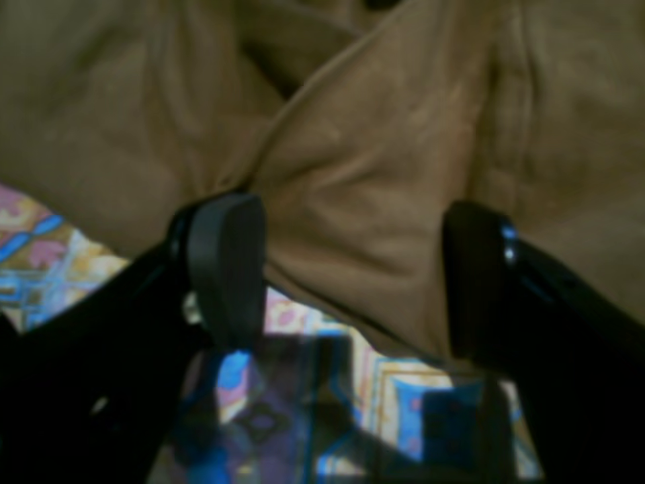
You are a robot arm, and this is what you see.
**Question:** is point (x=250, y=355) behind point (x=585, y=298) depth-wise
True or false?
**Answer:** True.

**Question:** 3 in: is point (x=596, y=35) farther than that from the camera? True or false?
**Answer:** True.

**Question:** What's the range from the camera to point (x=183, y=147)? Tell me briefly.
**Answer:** Point (x=183, y=147) sits 4.5 in from the camera.

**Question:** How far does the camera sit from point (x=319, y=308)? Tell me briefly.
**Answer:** Along the camera's viewing axis, point (x=319, y=308) is 4.6 in out.

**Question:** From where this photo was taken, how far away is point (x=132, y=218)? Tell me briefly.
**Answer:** The z-distance from the camera to point (x=132, y=218) is 4.4 in.

